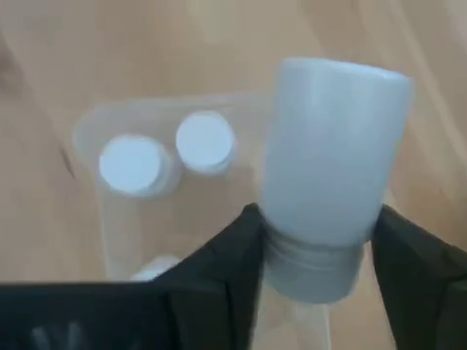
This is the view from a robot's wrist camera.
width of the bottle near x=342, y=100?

Roughly 4 cm.

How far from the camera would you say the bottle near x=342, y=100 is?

Roughly 8 cm.

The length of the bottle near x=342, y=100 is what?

Roughly 7 cm.

